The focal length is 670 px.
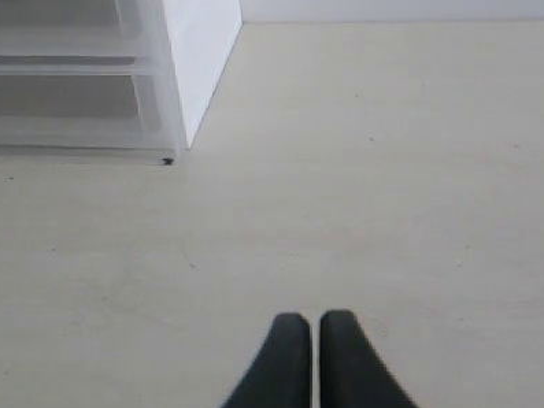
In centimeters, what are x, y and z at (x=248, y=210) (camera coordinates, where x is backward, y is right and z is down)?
(-44.2, -1.5, 0.4)

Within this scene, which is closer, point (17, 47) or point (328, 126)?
point (17, 47)

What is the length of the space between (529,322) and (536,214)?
0.09 metres

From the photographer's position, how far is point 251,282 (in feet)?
1.27

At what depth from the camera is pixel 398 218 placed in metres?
0.42

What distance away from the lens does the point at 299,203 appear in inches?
17.44

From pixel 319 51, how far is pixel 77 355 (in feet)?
1.23

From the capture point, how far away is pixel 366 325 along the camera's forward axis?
1.169ft

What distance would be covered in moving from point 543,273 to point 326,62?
0.30 m

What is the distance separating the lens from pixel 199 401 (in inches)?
12.92

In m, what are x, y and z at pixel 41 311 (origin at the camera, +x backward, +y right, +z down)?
(-0.385, -0.125, 0.059)

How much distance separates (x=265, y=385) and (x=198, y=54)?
1.489 feet

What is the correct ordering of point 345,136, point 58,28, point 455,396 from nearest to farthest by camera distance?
point 455,396 < point 58,28 < point 345,136

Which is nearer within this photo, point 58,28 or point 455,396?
point 455,396

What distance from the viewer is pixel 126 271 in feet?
1.33

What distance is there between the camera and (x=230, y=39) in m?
0.63

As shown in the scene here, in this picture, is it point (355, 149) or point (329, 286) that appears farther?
point (355, 149)

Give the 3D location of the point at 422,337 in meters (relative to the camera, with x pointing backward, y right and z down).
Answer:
(-0.347, 0.078, 0.069)

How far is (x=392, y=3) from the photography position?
0.65 meters

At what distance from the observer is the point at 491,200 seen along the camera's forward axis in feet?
1.41

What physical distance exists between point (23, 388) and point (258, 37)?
16.40 inches

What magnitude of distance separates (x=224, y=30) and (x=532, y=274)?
1.169 ft

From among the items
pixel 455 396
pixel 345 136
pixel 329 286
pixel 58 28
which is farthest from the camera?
pixel 345 136
